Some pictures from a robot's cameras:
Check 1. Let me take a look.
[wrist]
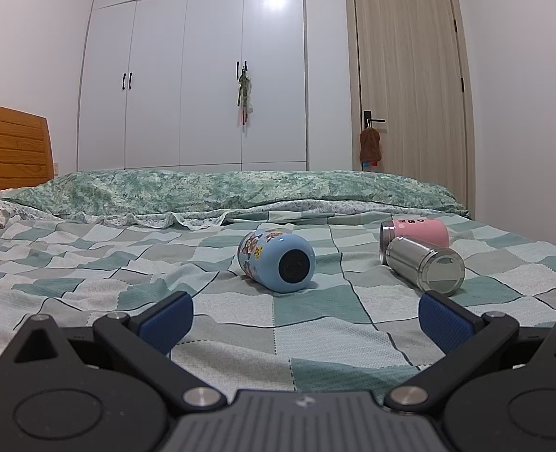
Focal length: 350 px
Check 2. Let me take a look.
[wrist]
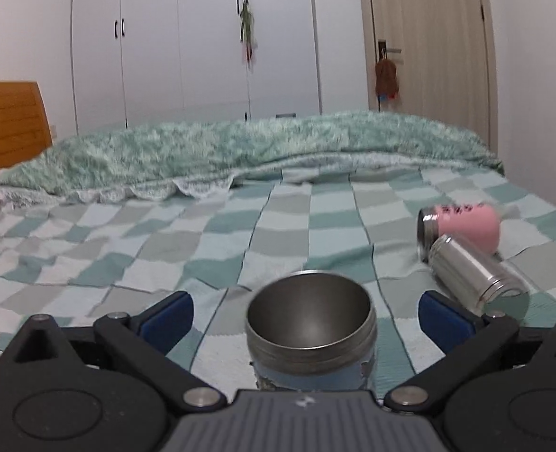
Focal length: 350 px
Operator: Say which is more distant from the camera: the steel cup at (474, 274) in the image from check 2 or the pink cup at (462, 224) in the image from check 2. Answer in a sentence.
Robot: When the steel cup at (474, 274) in the image from check 2 and the pink cup at (462, 224) in the image from check 2 are compared by camera distance, the farther is the pink cup.
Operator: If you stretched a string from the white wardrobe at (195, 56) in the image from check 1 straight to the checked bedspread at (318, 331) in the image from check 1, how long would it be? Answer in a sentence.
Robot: The distance of the white wardrobe at (195, 56) in the image from check 1 from the checked bedspread at (318, 331) in the image from check 1 is about 2.37 meters.
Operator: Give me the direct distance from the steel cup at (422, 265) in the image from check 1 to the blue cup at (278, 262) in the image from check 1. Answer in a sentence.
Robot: As the crow flies, the steel cup at (422, 265) in the image from check 1 to the blue cup at (278, 262) in the image from check 1 is 0.18 meters.
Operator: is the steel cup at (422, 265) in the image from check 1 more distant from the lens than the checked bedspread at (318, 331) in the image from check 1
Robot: Yes
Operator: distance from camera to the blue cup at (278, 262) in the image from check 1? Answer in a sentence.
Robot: Measured from the camera, the blue cup at (278, 262) in the image from check 1 is 0.45 meters away.
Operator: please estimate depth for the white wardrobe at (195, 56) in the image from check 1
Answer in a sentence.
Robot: The camera is separated from the white wardrobe at (195, 56) in the image from check 1 by 2.23 meters.
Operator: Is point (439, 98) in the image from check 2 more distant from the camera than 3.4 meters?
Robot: No
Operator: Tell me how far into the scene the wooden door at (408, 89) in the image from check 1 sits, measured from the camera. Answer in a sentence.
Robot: Along the camera's viewing axis, the wooden door at (408, 89) in the image from check 1 is 2.22 meters out.
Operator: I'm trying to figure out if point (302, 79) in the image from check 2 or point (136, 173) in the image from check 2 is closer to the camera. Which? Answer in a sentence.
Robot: Of point (302, 79) in the image from check 2 and point (136, 173) in the image from check 2, nearest the camera position is point (136, 173) in the image from check 2.
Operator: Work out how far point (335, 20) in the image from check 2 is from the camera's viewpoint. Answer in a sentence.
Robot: The z-distance from the camera to point (335, 20) in the image from check 2 is 1.88 meters.
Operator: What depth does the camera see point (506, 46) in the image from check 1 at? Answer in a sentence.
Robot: The image puts point (506, 46) in the image from check 1 at a depth of 1.70 meters.
